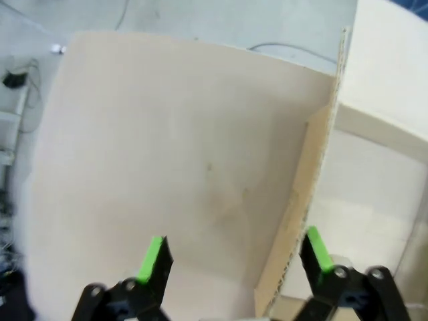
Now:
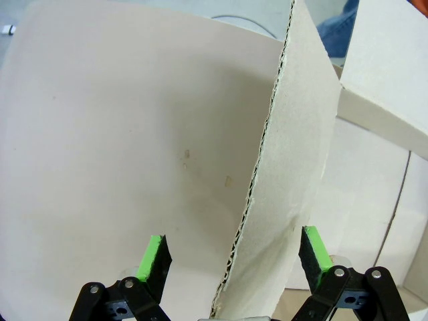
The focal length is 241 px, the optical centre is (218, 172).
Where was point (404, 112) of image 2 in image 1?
[408, 125]
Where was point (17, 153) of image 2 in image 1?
[63, 159]
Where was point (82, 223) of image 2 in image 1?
[116, 222]
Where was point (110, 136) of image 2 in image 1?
[143, 149]
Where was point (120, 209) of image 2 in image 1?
[149, 212]
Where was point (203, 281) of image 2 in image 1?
[219, 284]
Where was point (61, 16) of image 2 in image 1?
[102, 43]
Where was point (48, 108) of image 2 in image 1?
[91, 122]
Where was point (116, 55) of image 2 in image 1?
[150, 79]
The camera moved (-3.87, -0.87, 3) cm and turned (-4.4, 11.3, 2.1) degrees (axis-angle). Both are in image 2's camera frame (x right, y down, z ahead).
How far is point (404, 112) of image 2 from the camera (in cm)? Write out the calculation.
In image 1: (408, 125)
Lens distortion: too large to triangulate
Depth by eye ≈ 19.1 cm
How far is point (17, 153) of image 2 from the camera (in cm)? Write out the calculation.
In image 1: (63, 159)
Lens distortion: too large to triangulate
Depth by eye ≈ 25.0 cm
